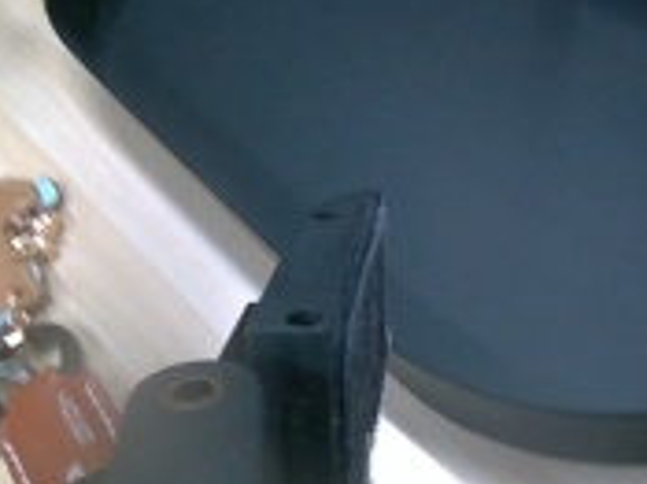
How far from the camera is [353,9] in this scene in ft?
0.853

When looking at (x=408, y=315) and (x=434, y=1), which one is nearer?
(x=408, y=315)

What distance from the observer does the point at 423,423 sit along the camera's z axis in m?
0.178

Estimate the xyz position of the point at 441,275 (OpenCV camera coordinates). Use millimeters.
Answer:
(29, 8, 194)

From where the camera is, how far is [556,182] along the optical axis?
0.197m

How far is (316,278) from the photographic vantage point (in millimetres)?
82

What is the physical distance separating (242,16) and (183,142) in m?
0.056

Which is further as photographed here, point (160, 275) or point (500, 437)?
point (160, 275)

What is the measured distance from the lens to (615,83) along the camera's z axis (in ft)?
0.678

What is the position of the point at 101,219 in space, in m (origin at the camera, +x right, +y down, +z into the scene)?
(-0.063, -0.007, 0.247)

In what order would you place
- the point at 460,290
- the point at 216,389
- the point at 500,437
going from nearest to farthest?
the point at 216,389
the point at 500,437
the point at 460,290

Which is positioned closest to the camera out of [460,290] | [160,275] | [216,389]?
[216,389]

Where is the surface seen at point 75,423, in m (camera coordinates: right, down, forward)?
(-0.055, 0.041, 0.198)

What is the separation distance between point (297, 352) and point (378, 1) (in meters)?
0.206

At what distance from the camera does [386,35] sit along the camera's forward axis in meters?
0.248

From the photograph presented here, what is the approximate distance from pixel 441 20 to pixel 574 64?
47mm

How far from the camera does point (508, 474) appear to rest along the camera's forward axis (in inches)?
6.51

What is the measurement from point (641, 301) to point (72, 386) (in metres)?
0.135

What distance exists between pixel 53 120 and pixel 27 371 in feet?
0.317

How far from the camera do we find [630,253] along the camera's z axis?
0.179 metres

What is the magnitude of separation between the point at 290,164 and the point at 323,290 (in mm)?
154

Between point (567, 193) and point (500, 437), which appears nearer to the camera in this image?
point (500, 437)

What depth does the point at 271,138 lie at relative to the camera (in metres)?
0.239
